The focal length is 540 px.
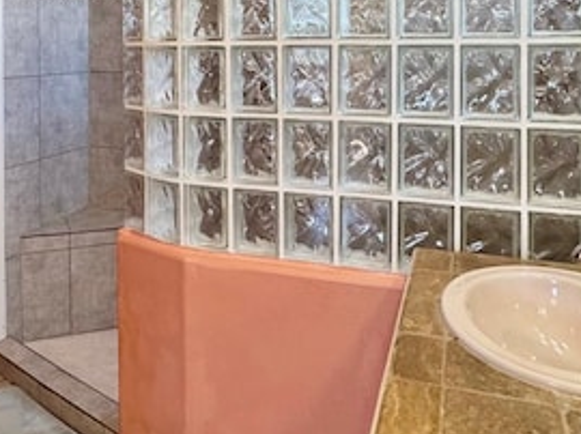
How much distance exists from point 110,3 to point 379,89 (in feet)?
5.90

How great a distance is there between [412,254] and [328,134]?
1.17ft

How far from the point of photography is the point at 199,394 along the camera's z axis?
1562 millimetres

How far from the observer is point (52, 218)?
249 cm

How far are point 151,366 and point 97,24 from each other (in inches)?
67.8

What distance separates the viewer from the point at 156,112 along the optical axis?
1.47 meters

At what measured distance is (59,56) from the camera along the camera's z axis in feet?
7.80

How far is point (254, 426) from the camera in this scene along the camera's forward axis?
1.55 metres

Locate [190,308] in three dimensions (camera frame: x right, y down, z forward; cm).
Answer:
(-27, 22, 149)

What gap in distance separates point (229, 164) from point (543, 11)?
0.83 metres

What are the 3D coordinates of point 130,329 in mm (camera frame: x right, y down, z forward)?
(-474, 311, 1663)

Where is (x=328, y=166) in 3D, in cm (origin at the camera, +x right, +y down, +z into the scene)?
(9, -14, 137)

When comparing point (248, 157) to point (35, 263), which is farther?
point (35, 263)

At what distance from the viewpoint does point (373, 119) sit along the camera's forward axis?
4.26 ft

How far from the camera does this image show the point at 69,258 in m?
2.44

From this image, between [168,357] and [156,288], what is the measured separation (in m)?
0.19

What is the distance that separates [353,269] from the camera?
140cm

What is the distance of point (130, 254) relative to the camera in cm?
159

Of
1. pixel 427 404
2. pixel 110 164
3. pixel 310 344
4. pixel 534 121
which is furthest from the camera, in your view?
pixel 110 164

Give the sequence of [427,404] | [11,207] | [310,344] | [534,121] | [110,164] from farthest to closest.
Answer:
[110,164] > [11,207] > [310,344] > [534,121] > [427,404]

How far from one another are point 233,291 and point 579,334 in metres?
0.79

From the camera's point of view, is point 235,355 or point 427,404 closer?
point 427,404

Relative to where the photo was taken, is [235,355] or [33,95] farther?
[33,95]
